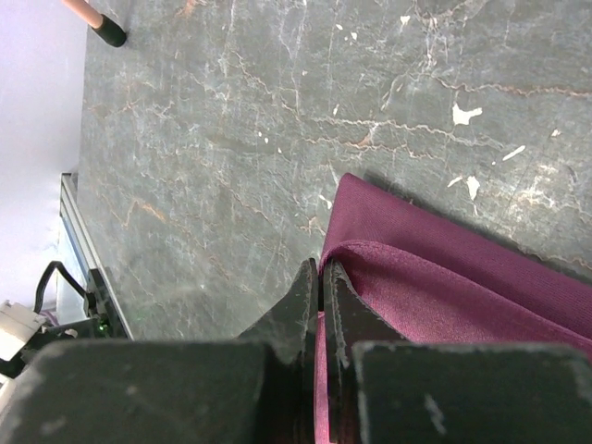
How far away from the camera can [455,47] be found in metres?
0.135

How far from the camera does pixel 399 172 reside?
0.157m

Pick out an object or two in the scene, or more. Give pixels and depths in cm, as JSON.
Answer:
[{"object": "napkin", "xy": [419, 296], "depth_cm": 14.3}]

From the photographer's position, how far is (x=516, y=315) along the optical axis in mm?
119

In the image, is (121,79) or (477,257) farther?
(121,79)

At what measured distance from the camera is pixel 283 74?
210 millimetres

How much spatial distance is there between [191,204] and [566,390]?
295 millimetres

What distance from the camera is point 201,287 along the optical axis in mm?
306

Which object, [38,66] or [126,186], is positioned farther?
[38,66]

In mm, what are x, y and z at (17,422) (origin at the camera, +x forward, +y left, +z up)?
(32, 21, -15)

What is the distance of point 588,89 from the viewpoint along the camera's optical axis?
0.344 feet

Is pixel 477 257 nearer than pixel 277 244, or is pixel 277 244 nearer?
pixel 477 257

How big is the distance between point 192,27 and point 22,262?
62.4cm

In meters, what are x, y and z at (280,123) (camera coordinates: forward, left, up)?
(0.215, 0.008, 0.052)

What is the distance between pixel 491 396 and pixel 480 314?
10.9 cm

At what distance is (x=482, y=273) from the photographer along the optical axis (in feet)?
0.417

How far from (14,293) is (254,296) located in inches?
27.31

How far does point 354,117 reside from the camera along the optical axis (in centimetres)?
17.3
